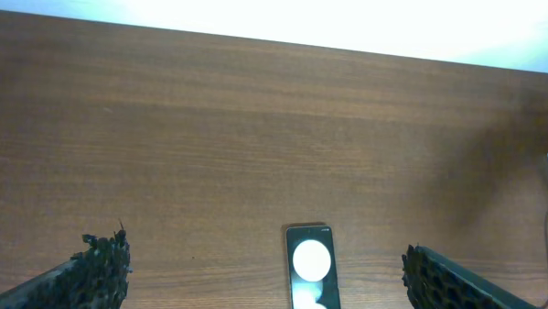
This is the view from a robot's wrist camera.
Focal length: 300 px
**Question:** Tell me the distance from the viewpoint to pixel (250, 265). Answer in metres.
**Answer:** Roughly 0.417 m.

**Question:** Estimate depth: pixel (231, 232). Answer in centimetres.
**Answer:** Looks like 42.7 cm.

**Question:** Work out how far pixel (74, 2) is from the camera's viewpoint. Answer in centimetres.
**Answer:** About 46.1 cm from the camera.

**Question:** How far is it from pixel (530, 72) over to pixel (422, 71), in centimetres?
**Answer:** Roughly 27.9 cm.

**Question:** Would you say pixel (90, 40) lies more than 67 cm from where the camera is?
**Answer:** no

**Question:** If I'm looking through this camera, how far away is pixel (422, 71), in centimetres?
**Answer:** 59.8 cm from the camera.

